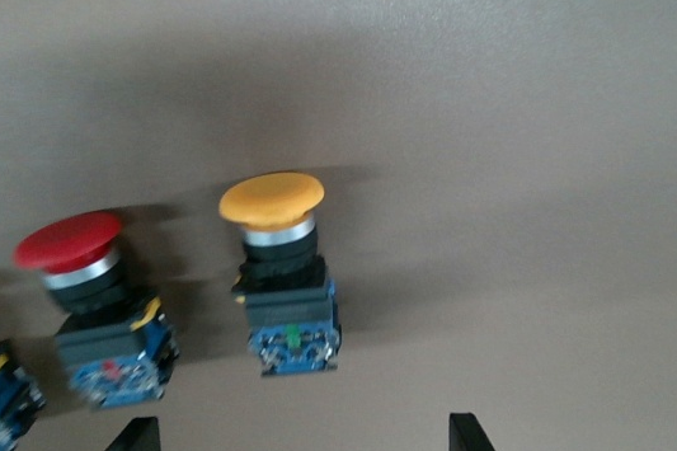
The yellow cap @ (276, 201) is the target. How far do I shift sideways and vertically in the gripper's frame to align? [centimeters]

You'd move 1.1cm left and 7.3cm up.

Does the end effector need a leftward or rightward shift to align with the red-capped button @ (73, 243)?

Going by the photo, left.

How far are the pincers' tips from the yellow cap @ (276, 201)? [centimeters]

Approximately 7.9cm.

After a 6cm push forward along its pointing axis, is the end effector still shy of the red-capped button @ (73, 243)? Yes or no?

No.

